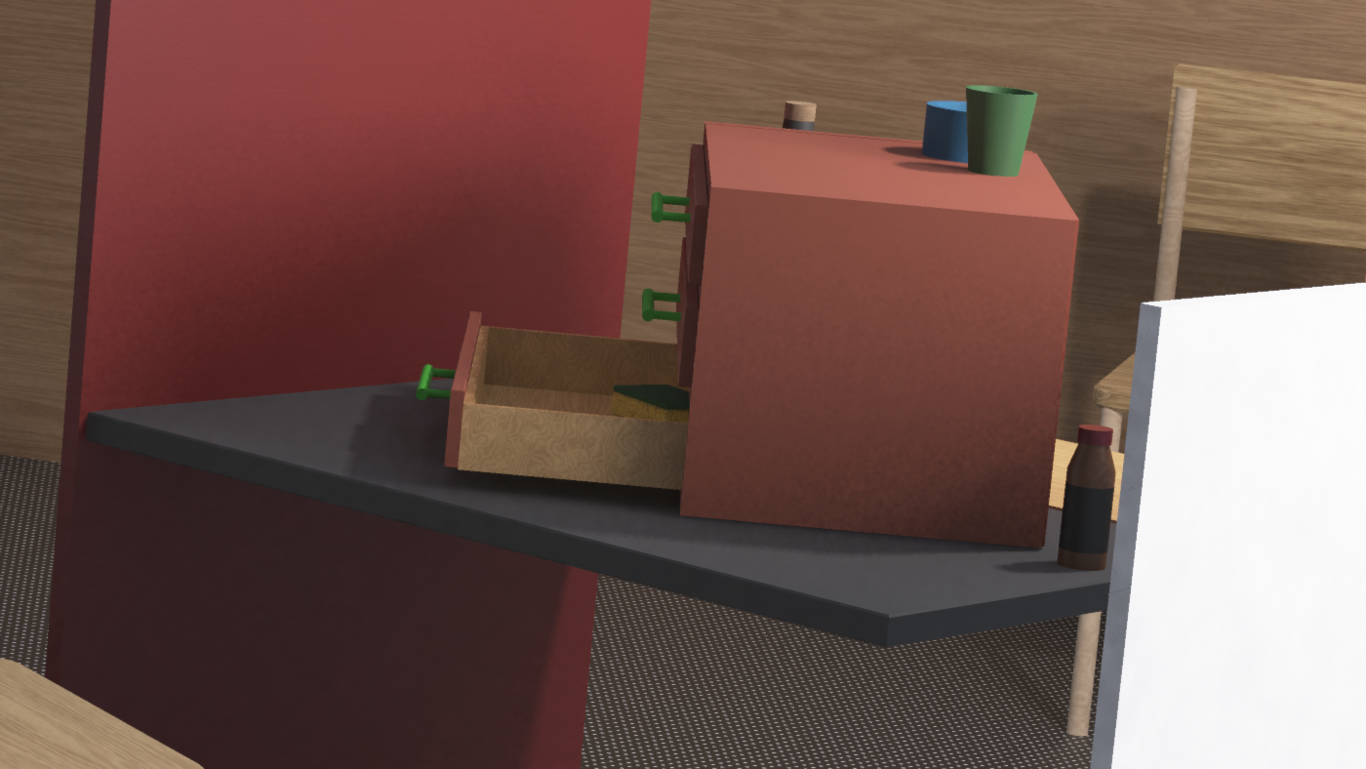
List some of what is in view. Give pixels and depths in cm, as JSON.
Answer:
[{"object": "cup", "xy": [997, 128], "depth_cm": 473.0}]

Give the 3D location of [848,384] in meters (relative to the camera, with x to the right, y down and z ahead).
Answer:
(0.144, 0.000, 4.483)

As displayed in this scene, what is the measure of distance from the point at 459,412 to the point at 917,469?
0.404m

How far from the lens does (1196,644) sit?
4087 mm

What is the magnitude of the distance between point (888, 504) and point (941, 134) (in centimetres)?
47.9

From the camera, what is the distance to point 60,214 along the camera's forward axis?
25.855 ft

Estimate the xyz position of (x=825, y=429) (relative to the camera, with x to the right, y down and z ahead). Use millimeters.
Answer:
(125, 40, 4489)

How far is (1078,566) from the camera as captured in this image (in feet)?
14.556

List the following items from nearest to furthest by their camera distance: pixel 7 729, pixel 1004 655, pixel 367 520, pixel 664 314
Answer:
1. pixel 7 729
2. pixel 664 314
3. pixel 367 520
4. pixel 1004 655

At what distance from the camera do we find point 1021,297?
14.669 feet

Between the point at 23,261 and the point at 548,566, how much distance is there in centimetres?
277.4

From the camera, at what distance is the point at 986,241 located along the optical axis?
14.643 ft

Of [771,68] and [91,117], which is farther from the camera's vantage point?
[771,68]

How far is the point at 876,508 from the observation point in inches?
177.18

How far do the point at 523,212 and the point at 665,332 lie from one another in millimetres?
2510

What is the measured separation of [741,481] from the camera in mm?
4496

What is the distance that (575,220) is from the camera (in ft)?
17.176

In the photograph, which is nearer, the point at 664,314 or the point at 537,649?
the point at 664,314
